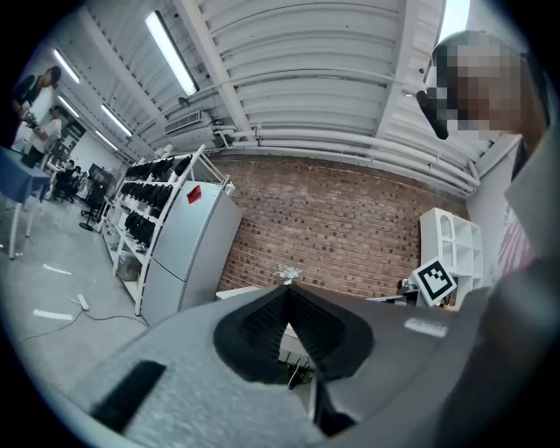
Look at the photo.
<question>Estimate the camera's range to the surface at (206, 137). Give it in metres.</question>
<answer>1.95</answer>
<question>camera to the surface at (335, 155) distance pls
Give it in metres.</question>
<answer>1.58</answer>
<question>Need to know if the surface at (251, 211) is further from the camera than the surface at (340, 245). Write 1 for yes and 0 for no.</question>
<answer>1</answer>
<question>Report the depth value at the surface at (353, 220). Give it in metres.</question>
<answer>1.39</answer>
